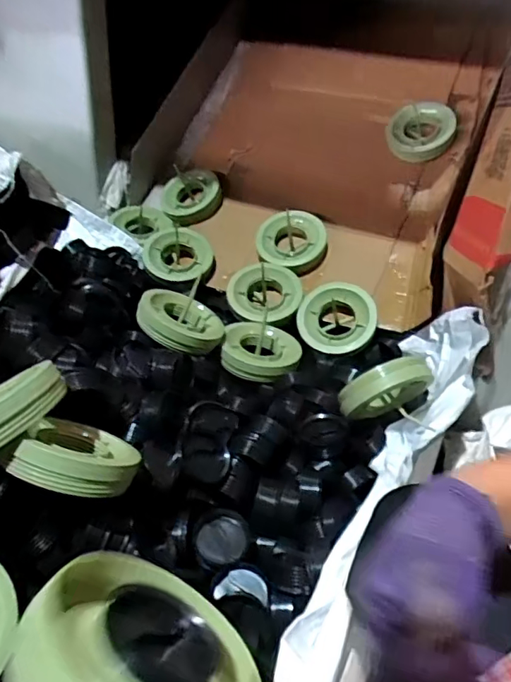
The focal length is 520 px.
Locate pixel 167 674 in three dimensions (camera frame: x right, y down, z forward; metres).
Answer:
(-0.045, 0.169, 0.264)

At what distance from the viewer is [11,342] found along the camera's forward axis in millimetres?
565

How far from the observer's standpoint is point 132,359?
27.70 inches

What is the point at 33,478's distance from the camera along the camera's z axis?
1.479ft

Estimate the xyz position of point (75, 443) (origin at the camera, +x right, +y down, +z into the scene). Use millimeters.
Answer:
(-181, 103, 524)

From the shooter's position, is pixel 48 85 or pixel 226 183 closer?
pixel 48 85

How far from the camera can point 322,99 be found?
116.3 cm

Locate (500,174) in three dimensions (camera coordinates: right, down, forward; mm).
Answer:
(329, -224, 696)

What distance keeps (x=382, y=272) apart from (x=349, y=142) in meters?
0.442

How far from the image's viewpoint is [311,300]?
901 mm

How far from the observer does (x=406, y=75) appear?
106.5cm

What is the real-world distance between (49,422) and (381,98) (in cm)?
97.1

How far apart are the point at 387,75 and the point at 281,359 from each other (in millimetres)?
681

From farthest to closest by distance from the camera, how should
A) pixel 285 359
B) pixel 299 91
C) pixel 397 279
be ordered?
pixel 299 91 > pixel 397 279 > pixel 285 359

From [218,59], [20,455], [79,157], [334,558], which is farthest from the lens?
[218,59]

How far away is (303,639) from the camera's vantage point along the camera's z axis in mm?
468

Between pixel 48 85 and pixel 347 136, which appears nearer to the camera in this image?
pixel 48 85

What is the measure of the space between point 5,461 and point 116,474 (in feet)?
0.318

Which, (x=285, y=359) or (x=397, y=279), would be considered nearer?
(x=285, y=359)

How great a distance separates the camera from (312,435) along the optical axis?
74.0 centimetres

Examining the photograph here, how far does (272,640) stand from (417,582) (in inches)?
13.12

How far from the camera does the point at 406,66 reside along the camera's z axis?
3.491ft

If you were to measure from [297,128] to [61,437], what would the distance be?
0.980 metres
